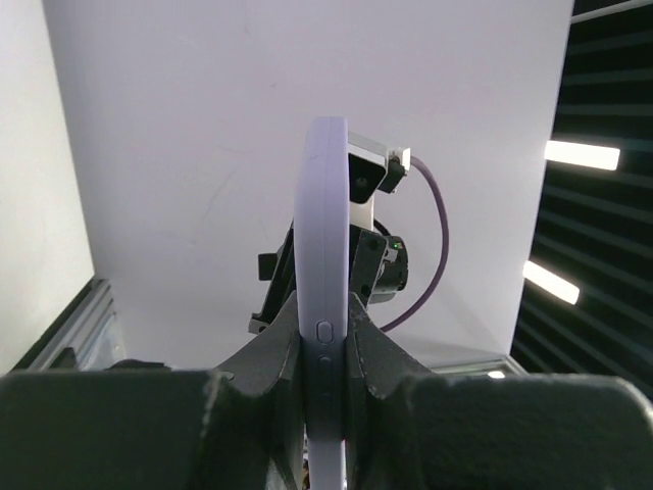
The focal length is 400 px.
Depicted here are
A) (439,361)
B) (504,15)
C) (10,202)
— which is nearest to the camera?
(10,202)

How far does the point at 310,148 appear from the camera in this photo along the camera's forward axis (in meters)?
0.10

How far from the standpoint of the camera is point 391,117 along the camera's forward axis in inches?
30.35

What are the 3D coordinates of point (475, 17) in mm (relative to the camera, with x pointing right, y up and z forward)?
(274, 435, 739)

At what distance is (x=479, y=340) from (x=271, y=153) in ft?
2.21

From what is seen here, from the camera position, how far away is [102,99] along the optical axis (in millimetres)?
668

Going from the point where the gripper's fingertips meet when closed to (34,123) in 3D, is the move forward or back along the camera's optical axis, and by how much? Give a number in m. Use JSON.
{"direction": "forward", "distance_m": 0.374}

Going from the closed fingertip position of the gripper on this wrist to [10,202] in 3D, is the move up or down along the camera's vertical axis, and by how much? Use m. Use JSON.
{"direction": "up", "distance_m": 0.074}

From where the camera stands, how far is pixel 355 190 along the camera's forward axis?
0.29 metres

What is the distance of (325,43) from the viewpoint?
708 millimetres

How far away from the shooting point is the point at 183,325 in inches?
32.89

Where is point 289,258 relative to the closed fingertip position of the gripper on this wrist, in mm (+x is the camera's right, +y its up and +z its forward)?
(-27, 12, 135)

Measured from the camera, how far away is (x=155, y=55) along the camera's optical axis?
2.178 feet

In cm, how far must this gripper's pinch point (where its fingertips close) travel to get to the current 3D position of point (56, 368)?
57.2

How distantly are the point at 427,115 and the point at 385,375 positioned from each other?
78.6cm

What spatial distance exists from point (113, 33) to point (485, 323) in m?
0.96

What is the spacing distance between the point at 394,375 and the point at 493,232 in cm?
89.8

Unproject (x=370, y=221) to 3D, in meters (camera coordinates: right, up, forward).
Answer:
(0.032, 0.023, 0.309)

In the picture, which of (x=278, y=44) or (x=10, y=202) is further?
(x=278, y=44)

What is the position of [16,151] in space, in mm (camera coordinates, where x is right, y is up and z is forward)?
(-381, 122, 483)

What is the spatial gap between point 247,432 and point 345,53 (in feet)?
2.53

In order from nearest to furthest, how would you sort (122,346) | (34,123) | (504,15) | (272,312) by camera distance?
1. (272,312)
2. (34,123)
3. (504,15)
4. (122,346)

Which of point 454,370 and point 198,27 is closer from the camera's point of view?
point 198,27

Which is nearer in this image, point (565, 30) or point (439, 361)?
point (565, 30)

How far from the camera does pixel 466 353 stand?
1001mm

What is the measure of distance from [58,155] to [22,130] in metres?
0.09

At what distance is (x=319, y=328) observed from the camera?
98mm
